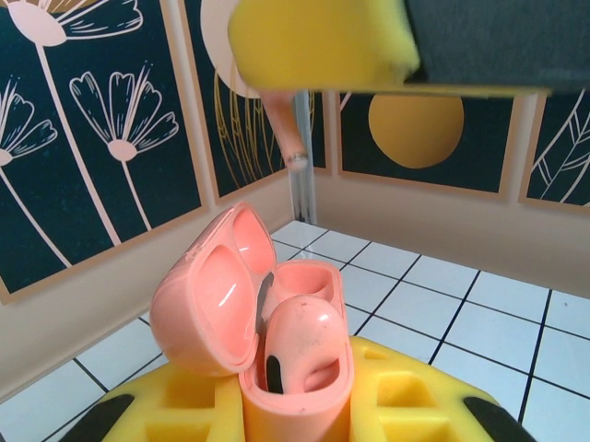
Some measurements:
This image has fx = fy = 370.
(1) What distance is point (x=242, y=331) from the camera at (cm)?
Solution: ~7.0 cm.
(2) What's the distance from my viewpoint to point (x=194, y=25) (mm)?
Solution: ~576 mm.
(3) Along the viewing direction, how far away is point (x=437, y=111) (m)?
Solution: ~0.627 m.
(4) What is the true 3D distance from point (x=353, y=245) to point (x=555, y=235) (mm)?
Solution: ~334 mm.
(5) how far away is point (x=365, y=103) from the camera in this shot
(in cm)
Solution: ~70.3 cm.
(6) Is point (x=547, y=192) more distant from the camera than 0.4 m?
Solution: Yep.
